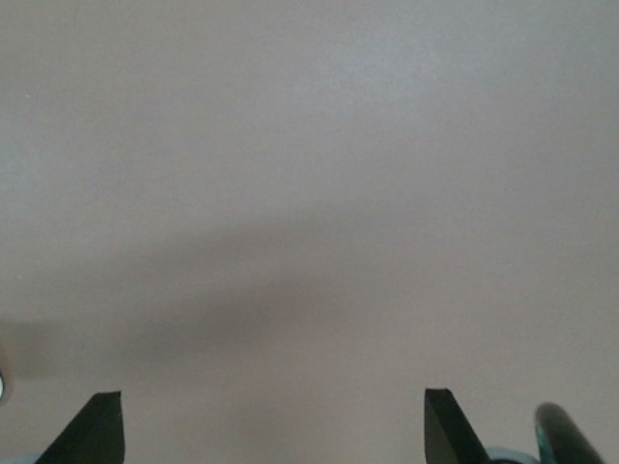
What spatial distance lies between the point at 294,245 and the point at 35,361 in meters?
0.372

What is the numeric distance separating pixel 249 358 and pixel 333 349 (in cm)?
10.8

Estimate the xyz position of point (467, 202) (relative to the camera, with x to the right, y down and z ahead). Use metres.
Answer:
(0.188, -0.035, 0.608)

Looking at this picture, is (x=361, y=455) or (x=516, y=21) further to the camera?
(x=361, y=455)

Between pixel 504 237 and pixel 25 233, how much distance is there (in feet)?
1.925

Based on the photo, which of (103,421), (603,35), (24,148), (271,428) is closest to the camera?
(103,421)

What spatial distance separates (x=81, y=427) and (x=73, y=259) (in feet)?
1.840

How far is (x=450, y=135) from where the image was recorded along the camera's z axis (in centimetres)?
59.4

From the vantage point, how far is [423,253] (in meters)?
0.621

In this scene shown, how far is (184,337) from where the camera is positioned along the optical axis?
2.135ft

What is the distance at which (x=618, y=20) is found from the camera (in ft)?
1.849

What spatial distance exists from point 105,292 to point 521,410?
1.795ft

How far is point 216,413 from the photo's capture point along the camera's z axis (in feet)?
2.196

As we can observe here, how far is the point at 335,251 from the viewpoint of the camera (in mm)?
624

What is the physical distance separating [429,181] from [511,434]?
0.344 m

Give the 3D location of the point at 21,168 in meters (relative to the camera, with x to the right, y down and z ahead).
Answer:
(-0.351, -0.078, 0.617)

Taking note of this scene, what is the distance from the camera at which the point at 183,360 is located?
2.154ft

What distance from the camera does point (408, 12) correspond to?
0.569m

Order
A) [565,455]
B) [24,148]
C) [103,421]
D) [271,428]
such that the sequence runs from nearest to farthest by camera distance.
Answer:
[565,455] → [103,421] → [24,148] → [271,428]

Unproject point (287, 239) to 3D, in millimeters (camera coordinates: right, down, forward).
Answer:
(-26, 9, 623)

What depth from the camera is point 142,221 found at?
0.624 metres

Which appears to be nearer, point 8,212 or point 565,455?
point 565,455
